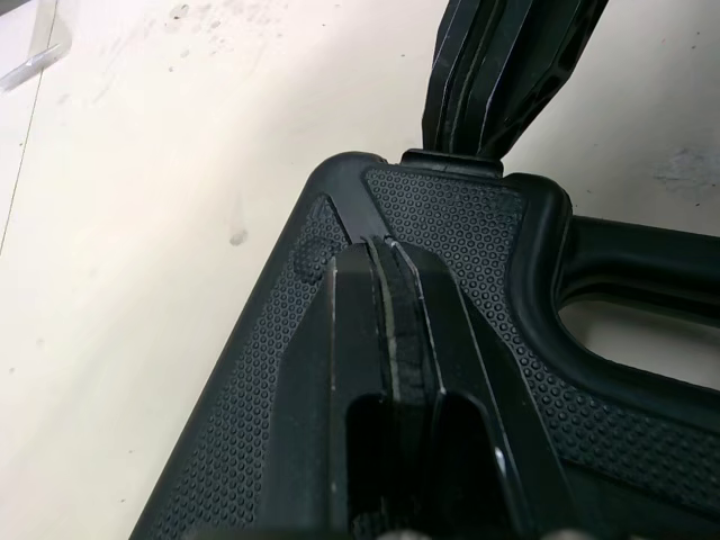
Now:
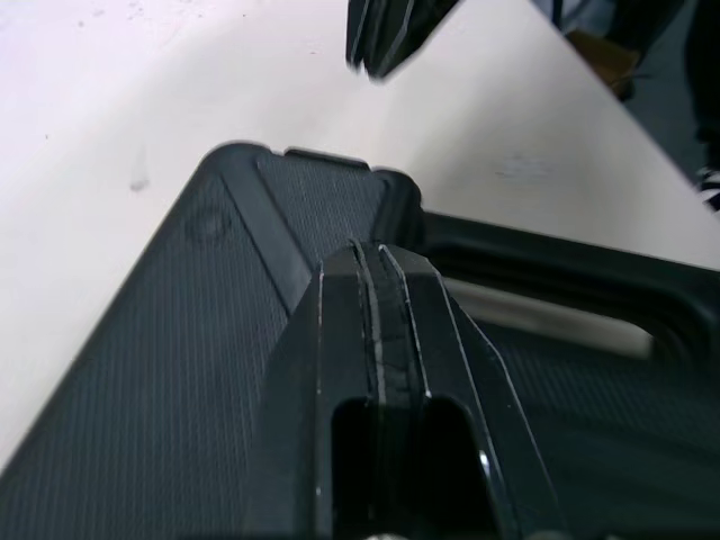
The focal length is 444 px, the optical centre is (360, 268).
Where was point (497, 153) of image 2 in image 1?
[654, 149]
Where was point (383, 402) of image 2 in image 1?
on the gripper
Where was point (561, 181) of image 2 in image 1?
out of view
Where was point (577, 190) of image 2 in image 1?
out of view
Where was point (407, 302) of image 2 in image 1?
on the gripper
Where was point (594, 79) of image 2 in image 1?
out of view
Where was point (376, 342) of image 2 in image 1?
on the gripper
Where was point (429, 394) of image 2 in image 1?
on the gripper
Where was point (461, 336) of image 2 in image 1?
on the gripper
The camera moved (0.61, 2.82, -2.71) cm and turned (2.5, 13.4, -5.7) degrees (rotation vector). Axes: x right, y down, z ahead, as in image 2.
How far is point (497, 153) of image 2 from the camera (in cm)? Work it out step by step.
Same point in image 1: (654, 149)
Lens distortion: small
Corrected for the turn = (654, 149) rotated by (-2.5, -13.4, 5.7) degrees = (529, 203)
Disparity in y = 203 - 153 = 50 px
Pixels from centre = 203 - 268 = -65 px
Depth = (focal length × move down - pixels from centre × move ahead) / disparity = (444 × 2.82 - (-65) × (-2.71)) / 50 = (1252.08 - 176.15) / 50 = 1075.93 / 50 = 21.5 cm
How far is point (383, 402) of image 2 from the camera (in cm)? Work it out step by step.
Same point in image 1: it moves with the camera, so can't triangulate
Depth by eye ≈ 5.5 cm
